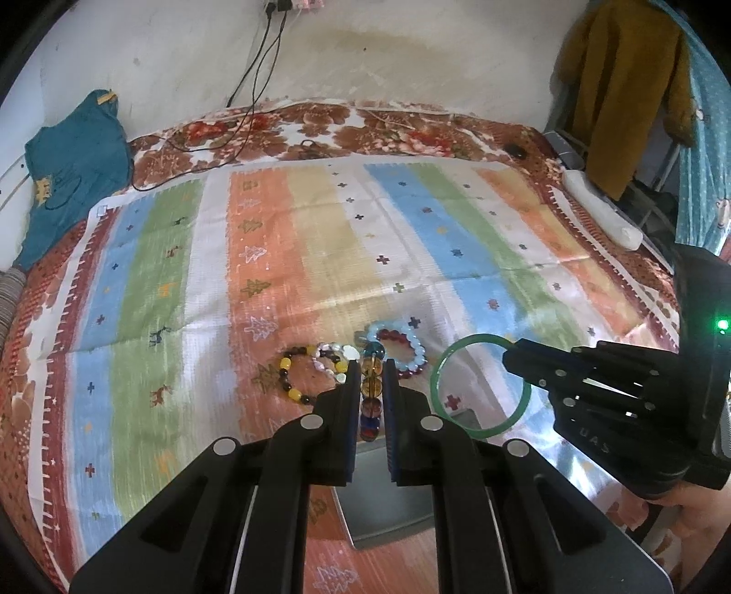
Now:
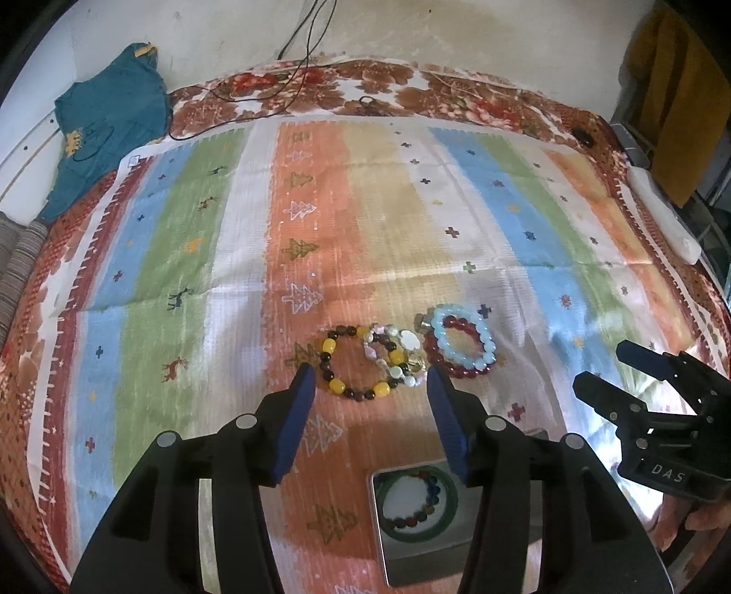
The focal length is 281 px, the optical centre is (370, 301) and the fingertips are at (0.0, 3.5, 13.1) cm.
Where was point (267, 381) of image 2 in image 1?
[239, 397]
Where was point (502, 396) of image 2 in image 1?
[437, 391]
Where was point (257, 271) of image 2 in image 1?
[222, 308]
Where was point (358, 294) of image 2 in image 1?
[306, 320]
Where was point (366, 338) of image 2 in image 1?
[315, 354]
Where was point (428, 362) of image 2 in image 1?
[367, 368]
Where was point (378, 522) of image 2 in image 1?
[340, 504]
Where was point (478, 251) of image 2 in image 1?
[406, 273]
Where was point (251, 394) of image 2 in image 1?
[226, 409]
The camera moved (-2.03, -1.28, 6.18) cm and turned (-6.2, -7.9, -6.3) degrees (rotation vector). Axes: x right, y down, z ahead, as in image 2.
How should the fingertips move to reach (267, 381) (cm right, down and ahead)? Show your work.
In image 1: (239, 397)
Lens distortion: too large to triangulate
Depth ≈ 23.6 cm
Right of the camera ≈ -9.3 cm
Down from the camera ≈ 7.3 cm
Offset = (right, down, depth) − fingertips = (-9.3, 7.3, 23.6) − (0.0, 3.5, 13.1) = (-9.3, 3.8, 10.5) cm
Between the fingers? no
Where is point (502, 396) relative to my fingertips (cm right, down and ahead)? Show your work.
In image 1: (437, 391)
Lens distortion: too large to triangulate
Depth ≈ 24.8 cm
Right of the camera ≈ 13.2 cm
Down from the camera ≈ 9.5 cm
Offset = (right, down, depth) − fingertips = (13.2, 9.5, 24.8) − (0.0, 3.5, 13.1) = (13.2, 6.0, 11.7) cm
Between the fingers? no
